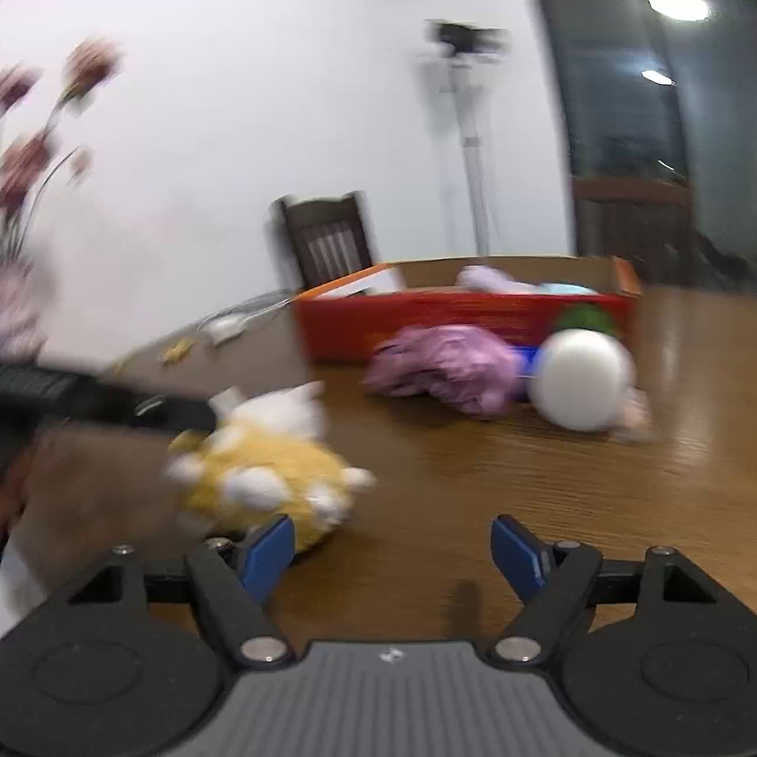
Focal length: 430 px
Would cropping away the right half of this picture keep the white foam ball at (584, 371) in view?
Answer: No.
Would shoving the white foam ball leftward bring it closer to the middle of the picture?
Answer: Yes.
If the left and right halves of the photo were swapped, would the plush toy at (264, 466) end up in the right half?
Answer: Yes.
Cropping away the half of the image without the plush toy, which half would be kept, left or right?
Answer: Left.
